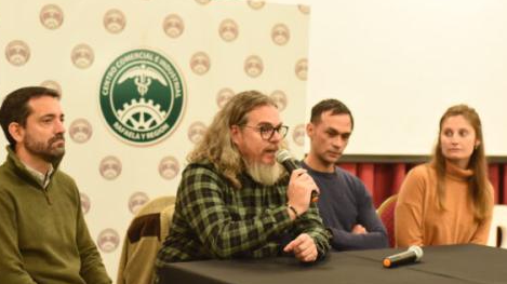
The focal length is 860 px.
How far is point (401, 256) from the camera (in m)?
2.720
